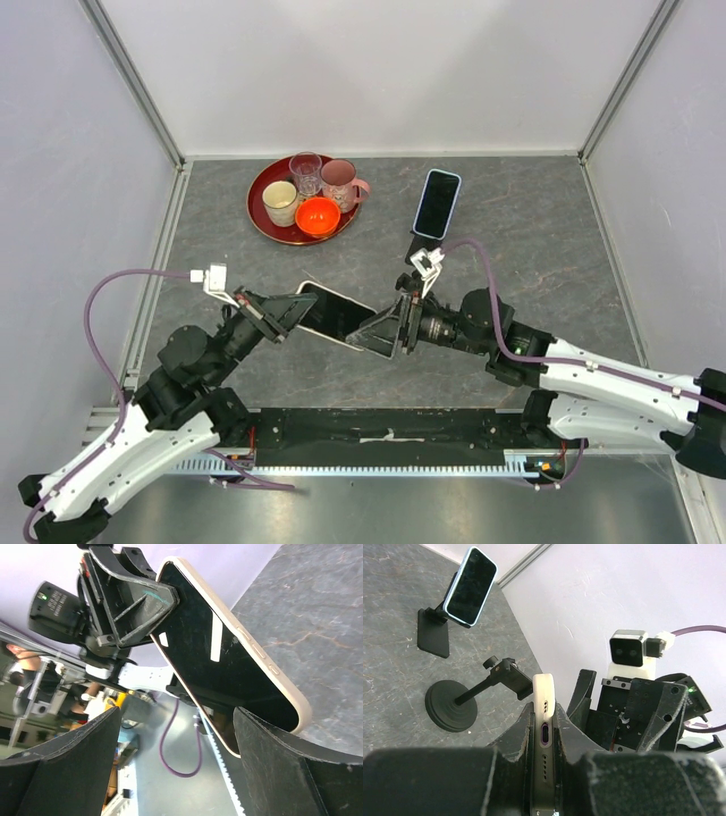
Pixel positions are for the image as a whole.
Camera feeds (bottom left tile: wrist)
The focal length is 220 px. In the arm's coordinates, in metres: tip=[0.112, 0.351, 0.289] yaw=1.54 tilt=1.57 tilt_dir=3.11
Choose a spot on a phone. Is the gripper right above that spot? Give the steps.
Phone: pixel (227, 651)
Going straight down, the gripper lands at: (219, 728)
Offset right in the image ≈ 0.044 m
Offset up in the image ≈ 0.023 m
Image right, in the arm's axes = (cos(yaw), sin(yaw)) = (cos(1.54), sin(1.54)) = (0.031, 1.000)
Image up, in the arm's axes = (-sin(yaw), cos(yaw)) = (-1.000, 0.031)
Move = offset right · image right + offset up · image up = 0.044 · (0.031, 1.000) + 0.023 · (-1.000, 0.031) = (-0.022, 0.045) m
Goal = tip + move = (0.112, 0.351) + (-0.022, 0.045) = (0.090, 0.396) m
Length of the move = √((-0.022)² + 0.045²) = 0.050 m
Lined up (within 0.02 m)? 0.050 ≥ 0.02, so no
